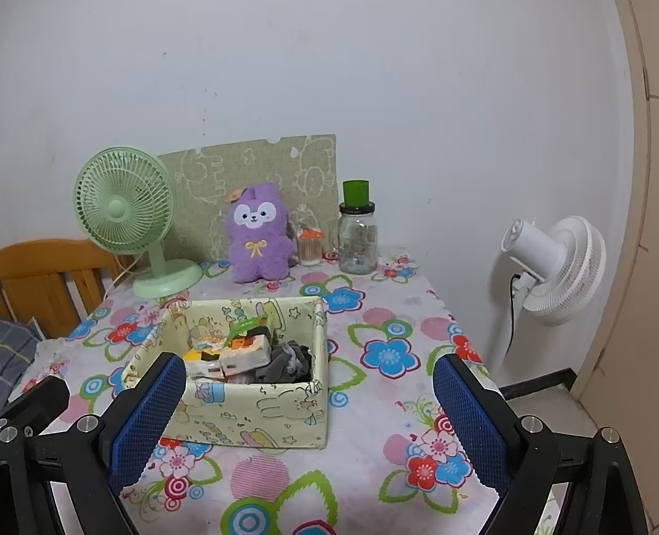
**Estimate the camera's range to the green lid at x=356, y=193.**
approx. 23.5 in

**Estimate the camera's range to the green desk fan at x=130, y=219.**
approx. 19.4 in

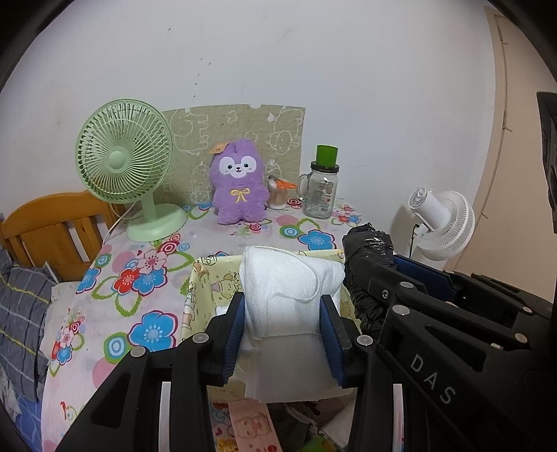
**Estimate the camera's range to the pale yellow fabric box at x=205, y=289.**
approx. 9.9 in

**Estimate the camera's range to pixel x=266, y=309.**
approx. 3.7 in

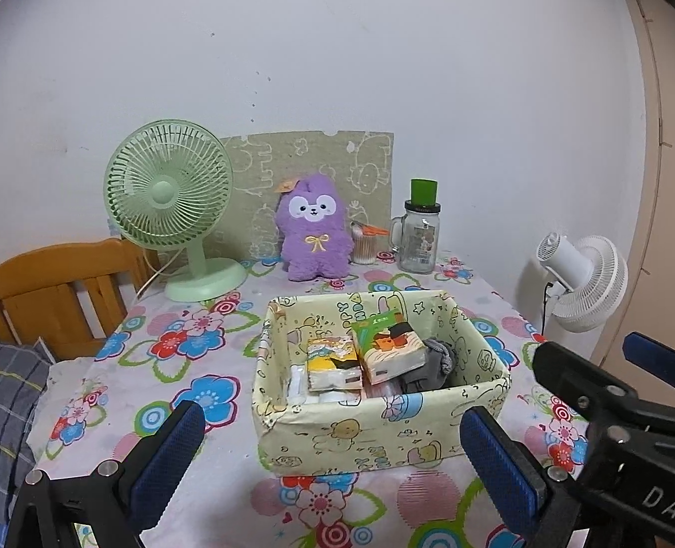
**Estimate the camera's range to the small toothpick holder at x=365, y=246.**
approx. 25.1 in

**Estimate the camera's range to the white fan at x=583, y=280.**
approx. 24.3 in

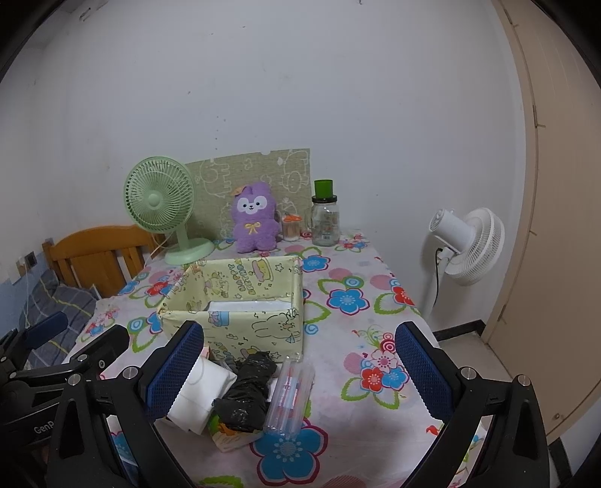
**Estimate the camera's range to pixel x=314, y=90.**
approx. 23.2 in

**Estimate the camera's range to pixel x=218, y=354.**
approx. 11.5 in

